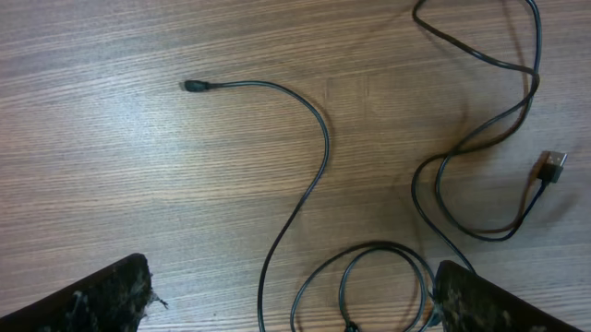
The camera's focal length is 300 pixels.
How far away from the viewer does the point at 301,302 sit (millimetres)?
I'd say 296 mm.
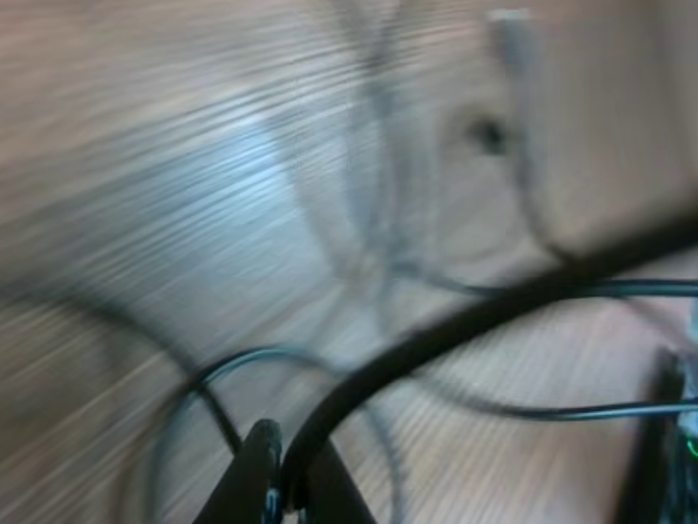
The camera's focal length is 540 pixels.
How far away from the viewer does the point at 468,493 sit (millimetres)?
I'd say 251 mm.
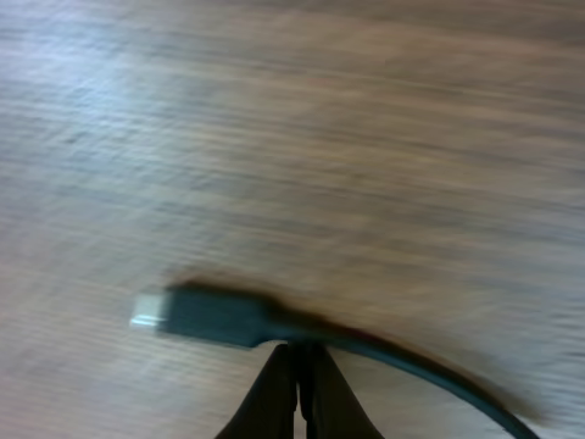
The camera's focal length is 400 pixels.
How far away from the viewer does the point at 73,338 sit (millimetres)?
I'd say 108 mm.
